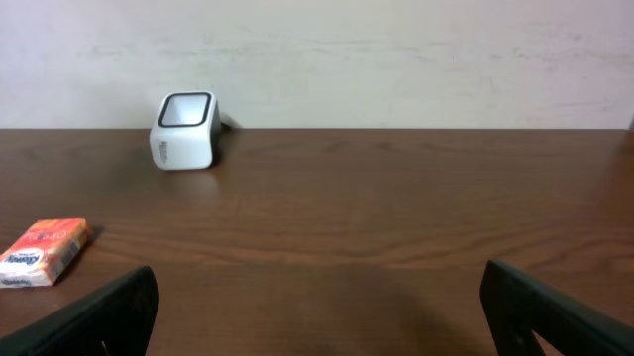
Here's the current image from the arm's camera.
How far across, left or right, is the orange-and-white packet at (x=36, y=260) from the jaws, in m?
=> The left-right offset of the orange-and-white packet at (x=36, y=260) with respect to the end effector is 0.256 metres left.
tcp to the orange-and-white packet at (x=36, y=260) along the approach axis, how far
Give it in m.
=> Counting only the direction the gripper points, the orange-and-white packet at (x=36, y=260) is ahead of the jaw tips by 0.160 metres.
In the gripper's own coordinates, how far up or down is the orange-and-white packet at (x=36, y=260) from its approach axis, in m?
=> The TCP, moving up or down in the end effector's frame to center on the orange-and-white packet at (x=36, y=260), needs to go 0.120 metres down.
